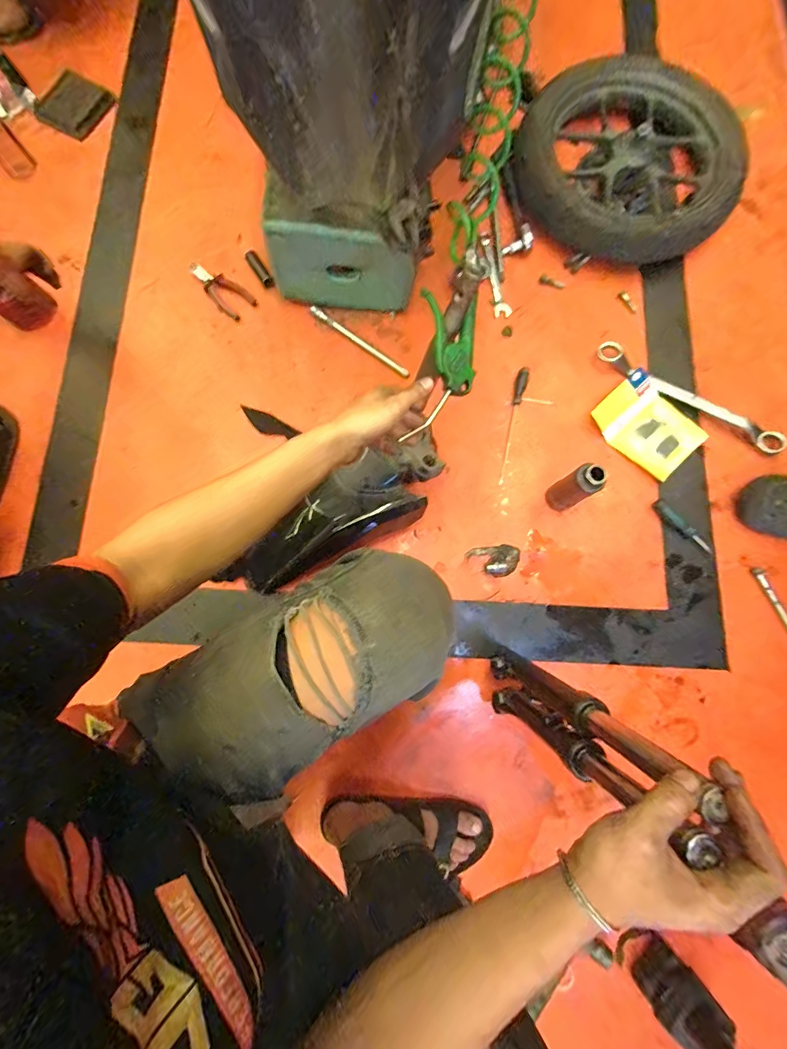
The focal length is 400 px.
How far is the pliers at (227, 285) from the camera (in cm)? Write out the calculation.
Edges: (194, 264), (256, 307)
True size parallel to the image plane ≈ 15.7 cm
Size in pixels = √((256 − 194)² + (307 − 264)²) = 75 px
Distance from the camera = focal length × true size / size in pixels = 400 × 15.7 / 75 = 83.7 cm
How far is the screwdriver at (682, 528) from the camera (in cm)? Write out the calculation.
Edges: (653, 504), (712, 555)
True size parallel to the image plane ≈ 14.7 cm
Size in pixels = √((712 − 653)² + (555 − 504)²) = 78 px
Distance from the camera = focal length × true size / size in pixels = 400 × 14.7 / 78 = 75.4 cm
